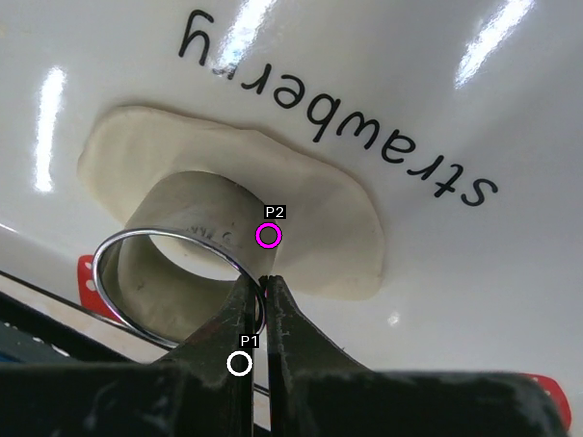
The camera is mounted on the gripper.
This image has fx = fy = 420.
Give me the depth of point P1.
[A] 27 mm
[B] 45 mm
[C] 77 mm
C
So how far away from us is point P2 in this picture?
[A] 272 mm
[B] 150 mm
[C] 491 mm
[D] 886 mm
B
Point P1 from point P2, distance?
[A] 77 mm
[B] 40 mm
A
